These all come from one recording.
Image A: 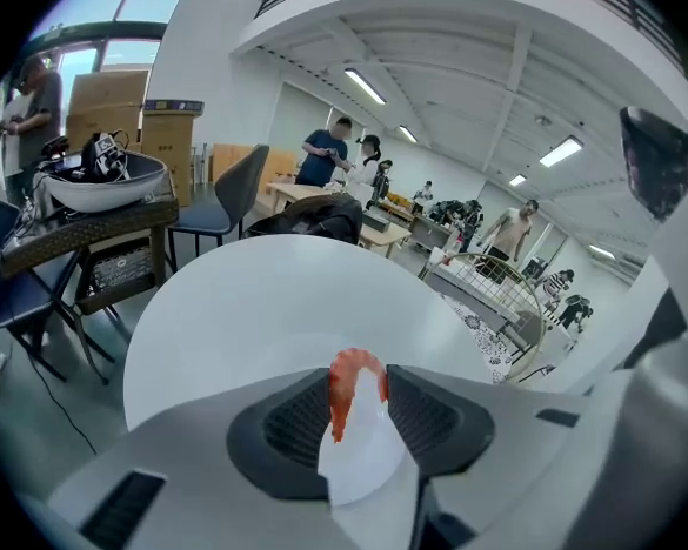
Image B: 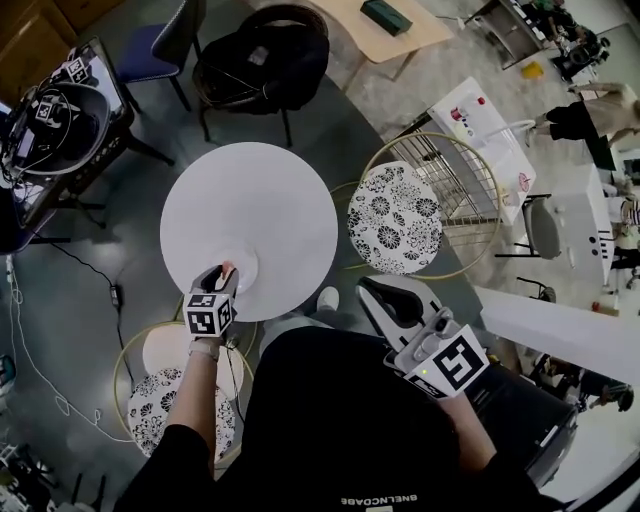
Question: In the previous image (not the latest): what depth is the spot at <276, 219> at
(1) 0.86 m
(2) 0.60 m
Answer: 1

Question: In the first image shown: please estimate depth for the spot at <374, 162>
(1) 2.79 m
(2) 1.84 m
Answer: 2

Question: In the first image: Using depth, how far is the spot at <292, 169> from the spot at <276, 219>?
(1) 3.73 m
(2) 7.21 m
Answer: 1

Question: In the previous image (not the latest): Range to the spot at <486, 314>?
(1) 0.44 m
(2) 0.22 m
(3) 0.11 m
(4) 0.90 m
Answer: 4

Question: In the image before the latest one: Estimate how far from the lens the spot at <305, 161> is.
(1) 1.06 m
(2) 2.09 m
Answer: 2

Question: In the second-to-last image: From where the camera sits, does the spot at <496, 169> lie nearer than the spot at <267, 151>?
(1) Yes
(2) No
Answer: 2

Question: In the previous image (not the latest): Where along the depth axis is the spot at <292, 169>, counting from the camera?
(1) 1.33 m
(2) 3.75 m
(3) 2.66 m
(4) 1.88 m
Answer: 2

